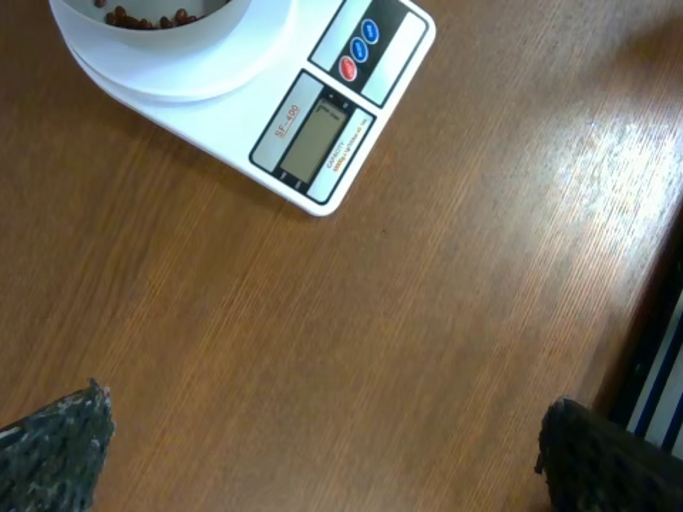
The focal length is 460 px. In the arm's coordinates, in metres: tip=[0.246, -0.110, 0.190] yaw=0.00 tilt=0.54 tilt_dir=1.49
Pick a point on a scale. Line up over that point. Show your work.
Scale: pixel (271, 80)
Spot straight below the gripper: (315, 335)
Offset right in the picture ≈ -0.031 m
Offset up in the picture ≈ 0.156 m
Picture right, in the arm's axes = (cos(yaw), sin(yaw)) = (cos(0.00), sin(0.00)) = (1.000, 0.000)
Picture up, in the arm's axes = (-sin(yaw), cos(yaw)) = (0.000, 1.000)
Move = offset right · picture right + offset up · picture up = -0.031 · (1.000, 0.000) + 0.156 · (0.000, 1.000) = (-0.031, 0.156) m
Target = tip + move = (0.246, -0.110) + (-0.031, 0.156) = (0.215, 0.046) m
Length of the move = √((-0.031)² + 0.156²) = 0.159 m
Lined up to begin with (within 0.02 m)? 0.159 ≥ 0.02, so no
